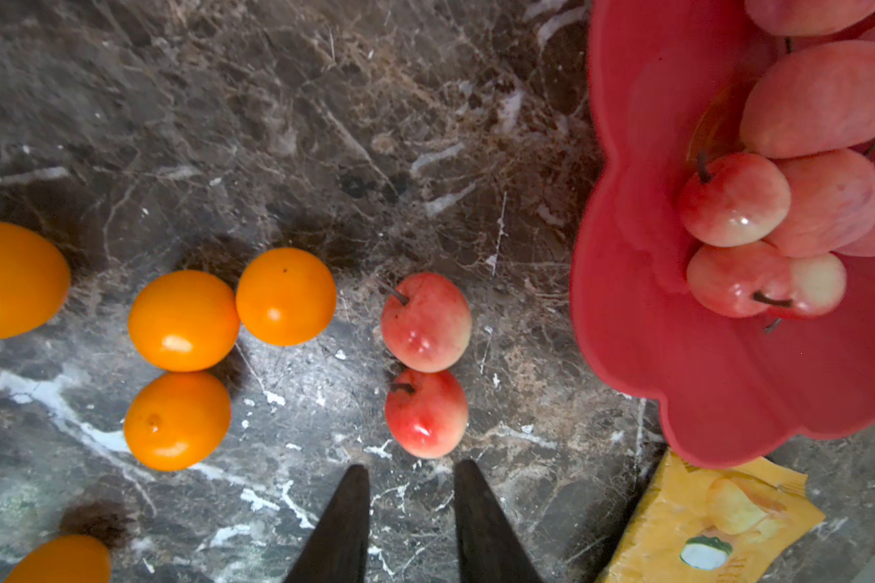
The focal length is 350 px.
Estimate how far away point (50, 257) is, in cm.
10.8
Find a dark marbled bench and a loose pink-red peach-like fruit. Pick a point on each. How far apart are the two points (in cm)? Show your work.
Dark marbled bench: pixel (240, 87), depth ≈ 11.8 cm
Loose pink-red peach-like fruit: pixel (425, 412), depth ≈ 13.6 cm
Gap in the image plane ≈ 12.8 cm
Depth gap = 13.6 - 11.8 = 1.8 cm
Total distance = sqrt(gap in the image plane^2 + depth gap^2) = sqrt(12.8^2 + 1.8^2) = 12.9 cm
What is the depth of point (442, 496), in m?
0.190
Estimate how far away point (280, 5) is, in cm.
11.4
